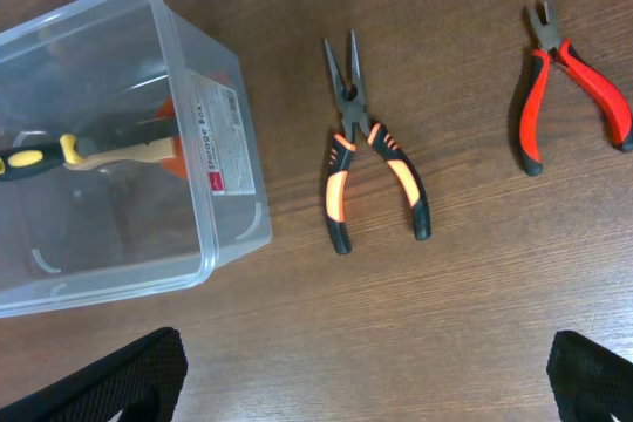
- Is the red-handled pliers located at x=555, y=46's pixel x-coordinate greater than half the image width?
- Yes
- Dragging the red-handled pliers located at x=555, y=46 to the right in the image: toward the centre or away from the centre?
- Away from the centre
